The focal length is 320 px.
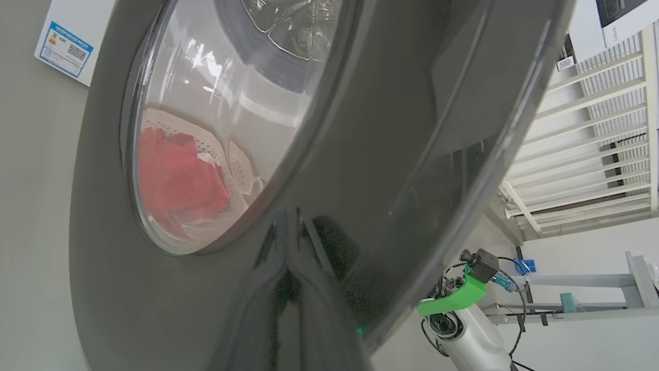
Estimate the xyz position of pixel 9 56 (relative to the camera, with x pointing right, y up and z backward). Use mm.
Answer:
(-522, 209, -443)

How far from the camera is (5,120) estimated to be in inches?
16.86

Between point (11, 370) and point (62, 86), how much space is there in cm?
43.9

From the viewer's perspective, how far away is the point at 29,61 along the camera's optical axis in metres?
0.466

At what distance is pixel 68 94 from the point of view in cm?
50.7

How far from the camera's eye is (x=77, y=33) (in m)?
0.440

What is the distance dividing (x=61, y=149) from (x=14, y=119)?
0.260ft

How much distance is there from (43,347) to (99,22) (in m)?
0.476

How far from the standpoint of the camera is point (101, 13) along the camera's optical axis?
41.0cm

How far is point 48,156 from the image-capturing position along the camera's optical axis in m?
0.467

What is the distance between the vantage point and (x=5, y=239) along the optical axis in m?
0.406

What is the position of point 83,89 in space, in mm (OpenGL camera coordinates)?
(-451, 174, -528)

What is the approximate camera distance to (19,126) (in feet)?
1.452

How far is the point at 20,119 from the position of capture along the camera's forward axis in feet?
1.460

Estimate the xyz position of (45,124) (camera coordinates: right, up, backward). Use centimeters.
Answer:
(-47.0, 9.9, -47.1)
